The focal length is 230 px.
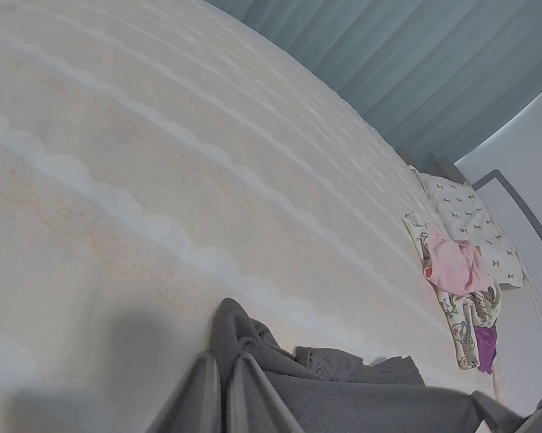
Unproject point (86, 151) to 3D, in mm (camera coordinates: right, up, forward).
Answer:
(-91, 36, 92)

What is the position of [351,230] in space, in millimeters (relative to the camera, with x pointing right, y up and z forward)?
(81, -14, 233)

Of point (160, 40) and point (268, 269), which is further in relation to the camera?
point (160, 40)

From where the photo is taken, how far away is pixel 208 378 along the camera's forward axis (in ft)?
0.210

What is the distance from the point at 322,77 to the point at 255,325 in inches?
58.91

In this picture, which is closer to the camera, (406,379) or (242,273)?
(242,273)

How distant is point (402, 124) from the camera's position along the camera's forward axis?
1409mm

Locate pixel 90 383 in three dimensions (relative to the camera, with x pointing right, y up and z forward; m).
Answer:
(-0.056, -0.055, 0.049)

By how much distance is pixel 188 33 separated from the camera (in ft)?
0.981

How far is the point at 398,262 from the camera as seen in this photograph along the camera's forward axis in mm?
286

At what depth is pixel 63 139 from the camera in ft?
0.279

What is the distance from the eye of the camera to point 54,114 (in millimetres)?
88

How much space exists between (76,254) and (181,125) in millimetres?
116

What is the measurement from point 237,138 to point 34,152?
0.146 m

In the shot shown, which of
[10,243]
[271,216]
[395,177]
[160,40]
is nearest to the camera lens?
[10,243]

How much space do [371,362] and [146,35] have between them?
395 mm

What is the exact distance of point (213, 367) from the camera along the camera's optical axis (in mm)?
70

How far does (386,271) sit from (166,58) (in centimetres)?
32.7

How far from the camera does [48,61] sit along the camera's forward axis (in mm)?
101

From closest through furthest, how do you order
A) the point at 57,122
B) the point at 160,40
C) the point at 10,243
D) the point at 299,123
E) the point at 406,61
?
the point at 10,243 < the point at 57,122 < the point at 160,40 < the point at 299,123 < the point at 406,61

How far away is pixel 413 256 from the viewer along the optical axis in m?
0.353

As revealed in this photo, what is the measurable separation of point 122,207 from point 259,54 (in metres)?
0.557

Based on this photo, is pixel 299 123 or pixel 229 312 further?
pixel 299 123
